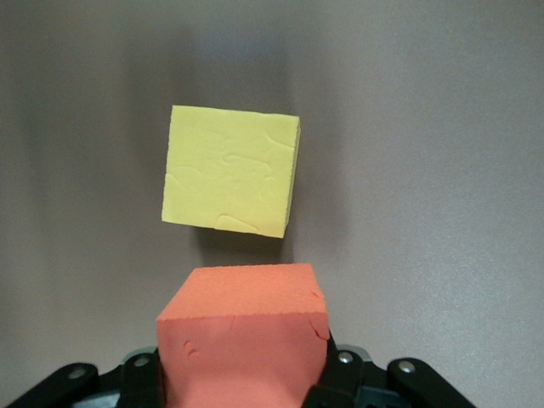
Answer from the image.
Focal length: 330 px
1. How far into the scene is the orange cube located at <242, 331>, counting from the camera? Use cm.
11.0cm from the camera.
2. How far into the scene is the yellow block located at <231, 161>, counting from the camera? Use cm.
16.0cm from the camera.
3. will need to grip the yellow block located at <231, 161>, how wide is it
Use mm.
Just about 63mm.
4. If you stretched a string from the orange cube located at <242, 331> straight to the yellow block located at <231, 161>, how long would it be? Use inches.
3.2in
